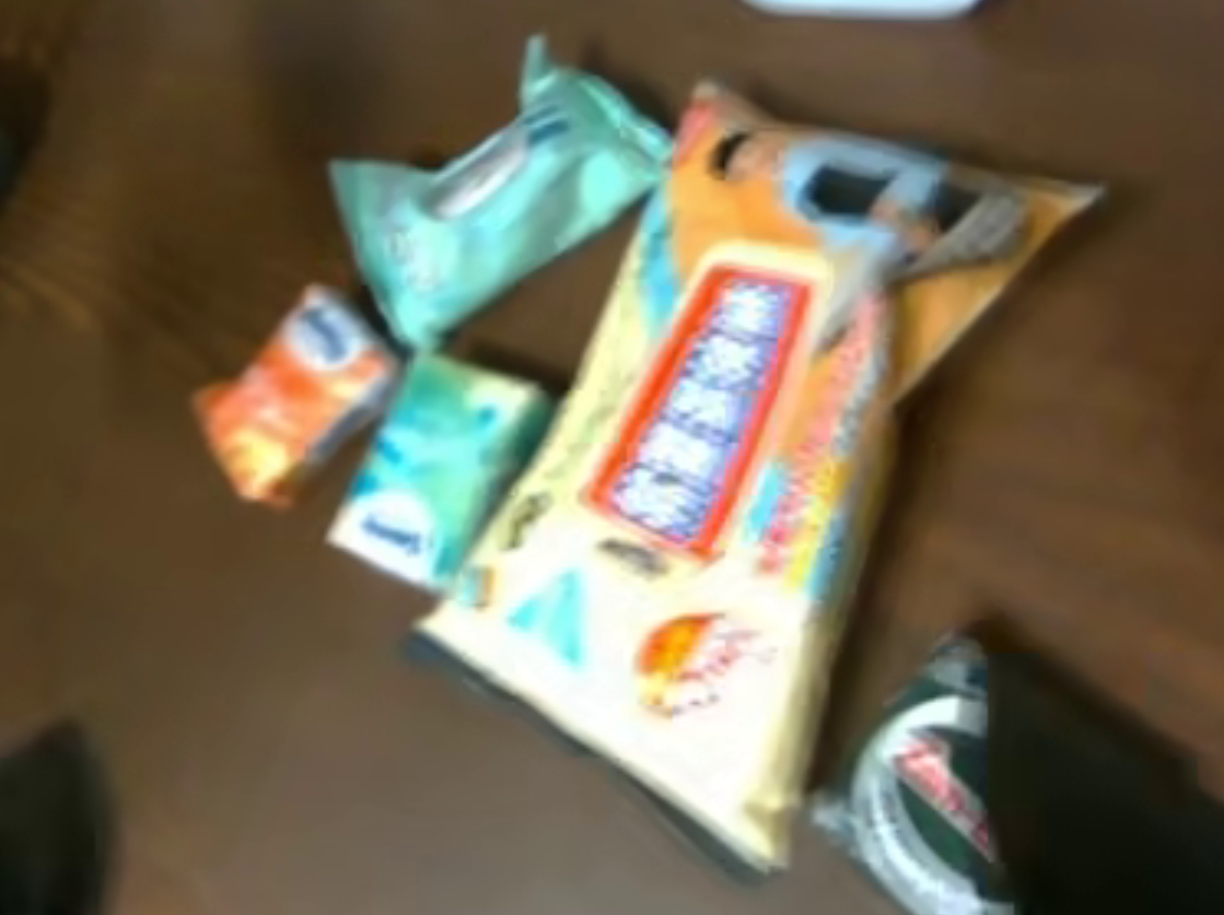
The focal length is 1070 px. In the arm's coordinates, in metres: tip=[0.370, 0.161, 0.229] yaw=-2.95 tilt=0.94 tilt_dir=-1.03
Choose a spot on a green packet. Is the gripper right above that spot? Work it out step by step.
Green packet: at (933, 795)
Where the gripper would land: (856, 858)
Offset right in the picture ≈ 0.021 m
Offset up in the picture ≈ 0.014 m
Picture right, in the arm's axes = (cos(yaw), sin(yaw)) = (cos(-2.95), sin(-2.95)) = (-0.982, -0.190)
Picture up, in the arm's axes = (-sin(yaw), cos(yaw)) = (0.190, -0.982)
Move = offset right · picture right + offset up · picture up = 0.021 · (-0.982, -0.190) + 0.014 · (0.190, -0.982) = (-0.018, -0.018) m
Target = tip + move = (0.370, 0.161) + (-0.018, -0.018) = (0.352, 0.143) m
Distance to move = √((-0.018)² + (-0.018)²) = 0.025 m
Lined up (within 0.02 m)? 0.025 ≥ 0.02, so no
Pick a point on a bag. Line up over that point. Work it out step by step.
Bag: at (743, 470)
Where the gripper would land: (856, 858)
Offset right in the picture ≈ -0.015 m
Offset up in the picture ≈ 0.098 m
Picture right, in the arm's axes = (cos(yaw), sin(yaw)) = (cos(-2.95), sin(-2.95)) = (-0.982, -0.190)
Picture up, in the arm's axes = (-sin(yaw), cos(yaw)) = (0.190, -0.982)
Move = offset right · picture right + offset up · picture up = -0.015 · (-0.982, -0.190) + 0.098 · (0.190, -0.982) = (0.033, -0.093) m
Target = tip + move = (0.370, 0.161) + (0.033, -0.093) = (0.403, 0.068) m
Distance to move = √(0.033² + (-0.093)²) = 0.099 m
Lined up to begin with (within 0.02 m)? 0.099 ≥ 0.02, so no
